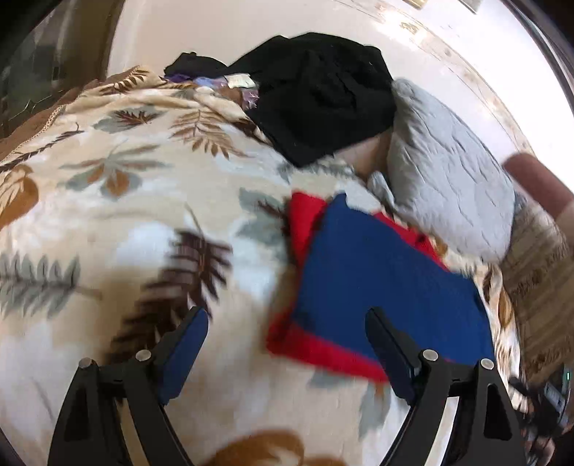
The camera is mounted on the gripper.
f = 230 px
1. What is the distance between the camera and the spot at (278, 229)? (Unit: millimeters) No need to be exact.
258 mm from the camera.
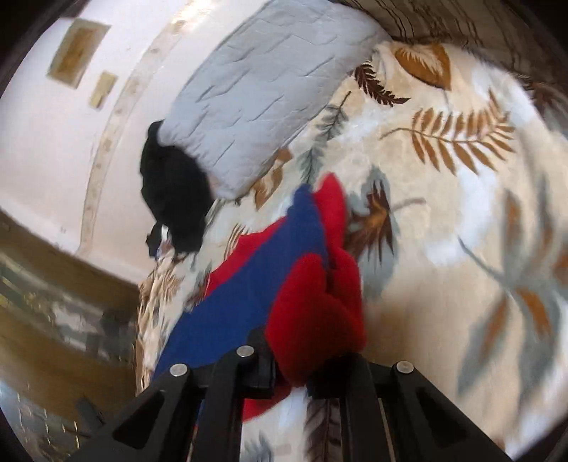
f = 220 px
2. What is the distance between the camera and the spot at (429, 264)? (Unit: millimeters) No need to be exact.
156 mm from the camera.
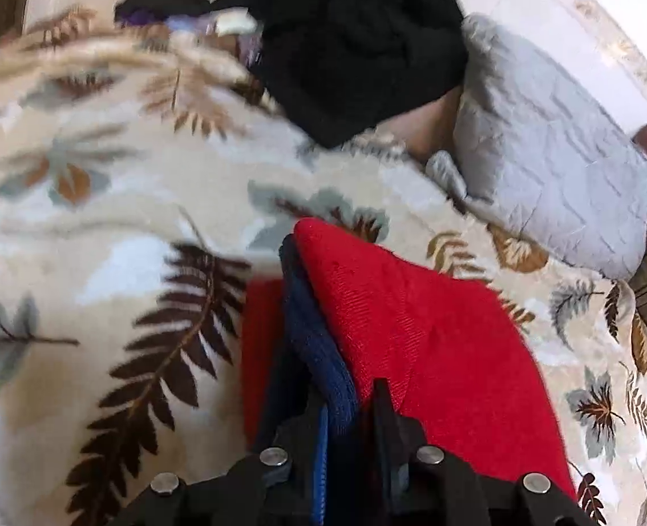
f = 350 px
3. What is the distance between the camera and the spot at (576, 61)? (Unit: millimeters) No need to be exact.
630 mm from the camera.
